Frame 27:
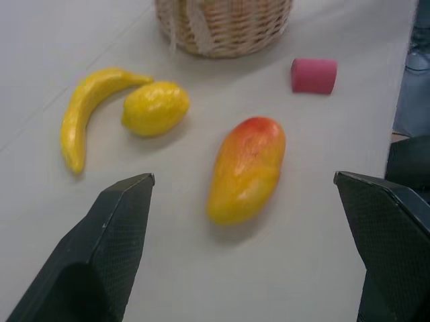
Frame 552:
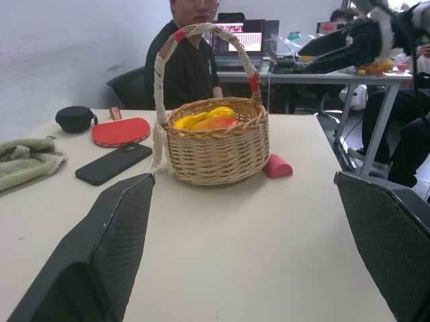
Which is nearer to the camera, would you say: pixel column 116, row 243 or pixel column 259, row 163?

Pixel column 116, row 243.

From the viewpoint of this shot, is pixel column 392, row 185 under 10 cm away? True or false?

true

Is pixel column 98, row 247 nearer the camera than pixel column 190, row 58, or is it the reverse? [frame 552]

Pixel column 98, row 247.

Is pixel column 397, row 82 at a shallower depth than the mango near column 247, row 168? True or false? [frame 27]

false

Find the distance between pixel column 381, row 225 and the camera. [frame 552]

7.5 cm from the camera.

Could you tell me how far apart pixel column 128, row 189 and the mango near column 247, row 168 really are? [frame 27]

They're about 14.7 cm apart.

